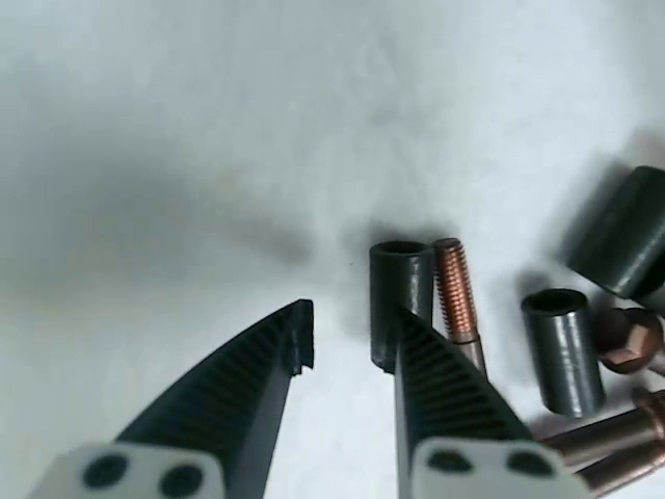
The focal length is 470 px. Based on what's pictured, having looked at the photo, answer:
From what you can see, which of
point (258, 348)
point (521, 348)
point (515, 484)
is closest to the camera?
point (515, 484)

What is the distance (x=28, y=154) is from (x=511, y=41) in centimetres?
13.8

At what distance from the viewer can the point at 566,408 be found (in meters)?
0.140

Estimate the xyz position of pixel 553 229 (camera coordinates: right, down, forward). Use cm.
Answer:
(6.2, -0.6, 13.9)

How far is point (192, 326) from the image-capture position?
14.5 cm

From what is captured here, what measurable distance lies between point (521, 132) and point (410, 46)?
3.8 cm

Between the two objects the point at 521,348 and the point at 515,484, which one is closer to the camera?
the point at 515,484

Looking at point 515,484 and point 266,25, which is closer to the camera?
point 515,484

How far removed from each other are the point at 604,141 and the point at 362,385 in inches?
3.99

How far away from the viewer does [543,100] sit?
0.128 metres

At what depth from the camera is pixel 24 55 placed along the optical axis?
5.06 inches

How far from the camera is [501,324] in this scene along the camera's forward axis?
0.146 m

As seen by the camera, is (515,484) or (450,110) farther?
(450,110)

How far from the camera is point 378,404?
15.3cm

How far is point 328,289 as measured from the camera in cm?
14.2

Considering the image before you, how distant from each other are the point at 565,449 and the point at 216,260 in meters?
0.121

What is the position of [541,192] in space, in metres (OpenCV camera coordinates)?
(0.057, -0.016, 0.135)

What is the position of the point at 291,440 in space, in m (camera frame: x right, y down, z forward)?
(-0.017, 0.063, 0.157)

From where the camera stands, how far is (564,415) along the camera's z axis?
0.463 feet

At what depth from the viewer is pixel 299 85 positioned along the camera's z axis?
0.128 m

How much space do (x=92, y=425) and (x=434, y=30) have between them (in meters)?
0.160

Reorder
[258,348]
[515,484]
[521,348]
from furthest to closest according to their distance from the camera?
1. [521,348]
2. [258,348]
3. [515,484]

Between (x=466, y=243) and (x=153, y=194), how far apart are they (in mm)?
93
